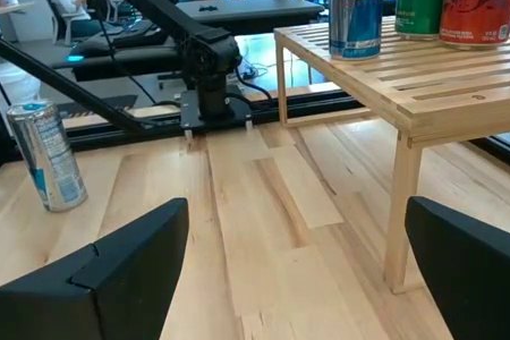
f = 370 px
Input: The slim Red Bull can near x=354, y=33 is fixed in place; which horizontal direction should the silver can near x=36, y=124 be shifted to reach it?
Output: right
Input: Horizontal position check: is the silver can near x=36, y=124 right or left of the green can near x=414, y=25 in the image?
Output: left
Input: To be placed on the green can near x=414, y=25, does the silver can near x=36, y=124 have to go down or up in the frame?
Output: up
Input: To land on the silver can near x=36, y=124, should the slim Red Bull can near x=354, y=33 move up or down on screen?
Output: down
